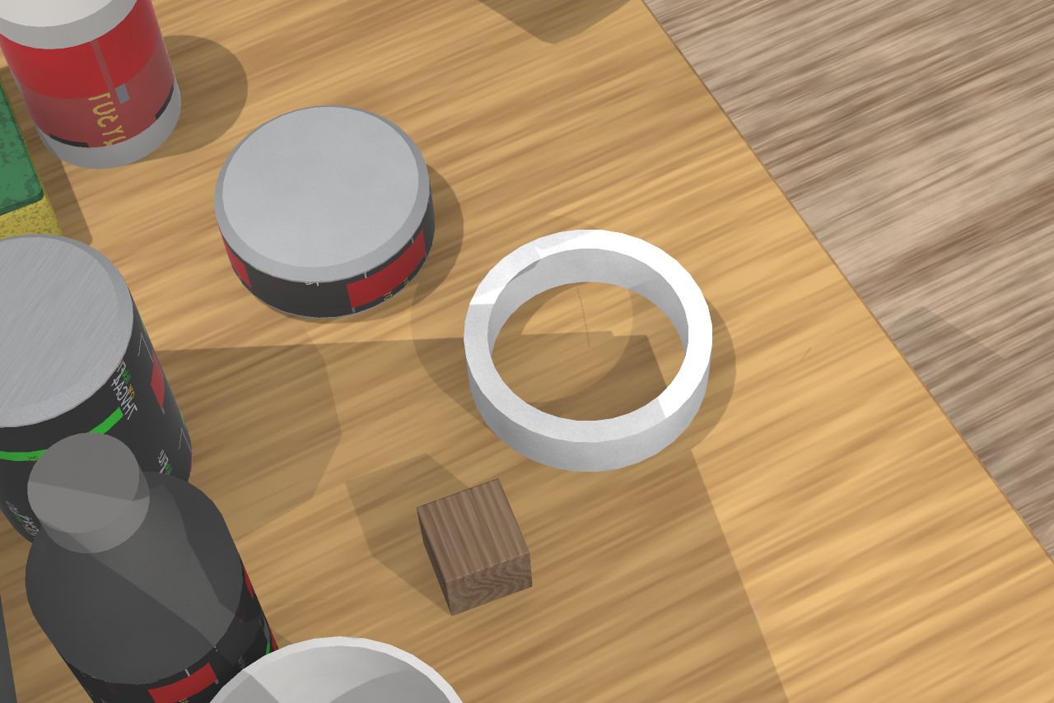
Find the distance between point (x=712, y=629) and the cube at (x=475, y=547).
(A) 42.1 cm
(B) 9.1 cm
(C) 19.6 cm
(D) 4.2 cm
B
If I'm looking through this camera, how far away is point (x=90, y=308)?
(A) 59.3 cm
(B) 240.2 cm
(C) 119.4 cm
A
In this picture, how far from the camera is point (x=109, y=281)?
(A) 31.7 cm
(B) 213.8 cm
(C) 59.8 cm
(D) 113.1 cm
C
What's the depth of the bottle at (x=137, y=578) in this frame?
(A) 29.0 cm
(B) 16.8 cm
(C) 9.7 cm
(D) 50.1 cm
D
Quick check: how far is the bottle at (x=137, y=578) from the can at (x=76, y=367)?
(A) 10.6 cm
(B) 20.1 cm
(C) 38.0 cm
A
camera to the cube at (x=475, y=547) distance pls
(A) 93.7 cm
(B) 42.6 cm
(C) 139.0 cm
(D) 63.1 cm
D
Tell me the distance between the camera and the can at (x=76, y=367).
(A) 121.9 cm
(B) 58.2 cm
B
